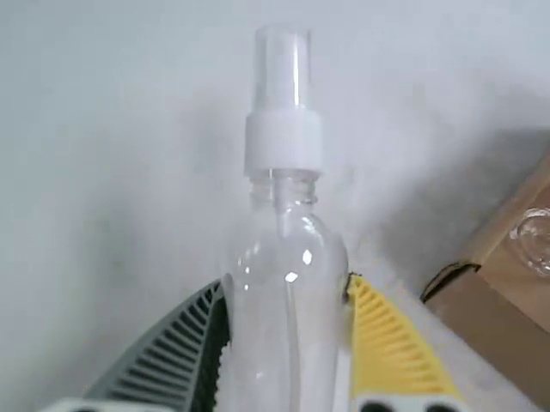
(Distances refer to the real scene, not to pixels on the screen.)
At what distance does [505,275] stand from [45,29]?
0.254 m

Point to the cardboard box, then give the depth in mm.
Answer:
[507,309], 138 mm

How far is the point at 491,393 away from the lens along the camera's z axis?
0.157 m

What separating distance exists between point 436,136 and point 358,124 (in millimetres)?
39

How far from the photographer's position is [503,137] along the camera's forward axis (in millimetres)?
197

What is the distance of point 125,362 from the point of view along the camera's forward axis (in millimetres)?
99

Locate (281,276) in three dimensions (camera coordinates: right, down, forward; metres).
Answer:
(0.004, 0.024, 0.128)

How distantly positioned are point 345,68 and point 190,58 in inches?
3.20

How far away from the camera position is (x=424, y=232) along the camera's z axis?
178 millimetres

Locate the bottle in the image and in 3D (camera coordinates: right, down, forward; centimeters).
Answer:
[289,292], at (0.7, 2.9, 12.8)

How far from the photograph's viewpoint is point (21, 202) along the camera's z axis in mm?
174

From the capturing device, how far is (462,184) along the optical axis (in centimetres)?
18.7

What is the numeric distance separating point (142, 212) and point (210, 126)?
0.174 ft

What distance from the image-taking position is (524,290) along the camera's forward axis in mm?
167

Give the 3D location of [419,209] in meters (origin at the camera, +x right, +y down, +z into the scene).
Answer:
(0.070, 0.003, 0.181)

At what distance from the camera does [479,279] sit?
0.459 feet
